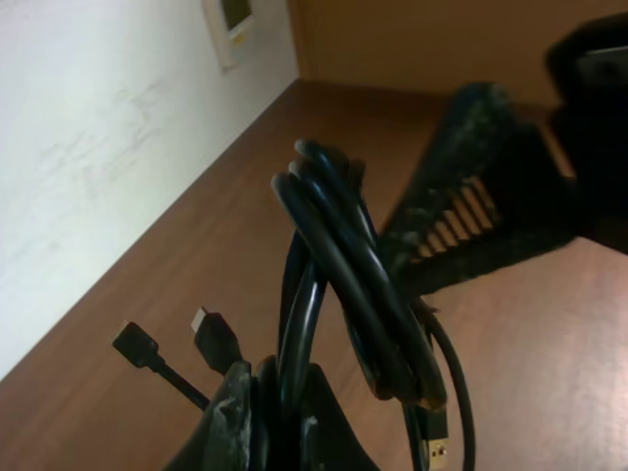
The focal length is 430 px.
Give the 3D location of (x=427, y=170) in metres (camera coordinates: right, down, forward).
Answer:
(0.036, -0.021, 0.139)

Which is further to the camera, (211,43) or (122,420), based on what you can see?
(211,43)

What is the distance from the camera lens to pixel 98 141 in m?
0.569

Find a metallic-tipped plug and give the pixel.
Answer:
(438, 453)

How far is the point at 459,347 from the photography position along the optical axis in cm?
48.8

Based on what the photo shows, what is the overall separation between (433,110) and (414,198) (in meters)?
0.734

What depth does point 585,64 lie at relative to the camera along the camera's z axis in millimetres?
124

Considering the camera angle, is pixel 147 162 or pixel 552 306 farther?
pixel 147 162

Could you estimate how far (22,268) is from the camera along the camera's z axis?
0.518 metres

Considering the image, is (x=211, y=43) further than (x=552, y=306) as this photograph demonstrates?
Yes

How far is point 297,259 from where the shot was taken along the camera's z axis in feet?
0.311

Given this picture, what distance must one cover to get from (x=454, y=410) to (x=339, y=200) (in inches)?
16.43

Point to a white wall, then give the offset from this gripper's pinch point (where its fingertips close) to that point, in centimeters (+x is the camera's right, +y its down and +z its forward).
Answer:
[9,183], offset (-35.6, -9.6, 38.5)

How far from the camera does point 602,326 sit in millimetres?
484

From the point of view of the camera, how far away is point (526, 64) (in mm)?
745

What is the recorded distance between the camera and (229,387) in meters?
0.078

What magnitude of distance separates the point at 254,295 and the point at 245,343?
7.3cm

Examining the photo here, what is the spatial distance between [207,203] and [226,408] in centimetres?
67.3

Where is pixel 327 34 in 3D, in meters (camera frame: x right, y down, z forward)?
(0.027, -0.416, 0.882)
